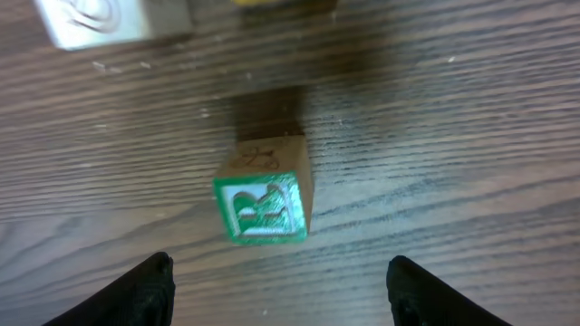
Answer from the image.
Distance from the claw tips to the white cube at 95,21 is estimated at 4 inches.
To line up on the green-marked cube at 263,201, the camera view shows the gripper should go up.
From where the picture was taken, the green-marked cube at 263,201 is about 4 inches away.
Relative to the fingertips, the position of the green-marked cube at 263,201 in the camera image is higher.
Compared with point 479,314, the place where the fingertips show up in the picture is higher.
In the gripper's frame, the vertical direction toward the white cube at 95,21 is up.
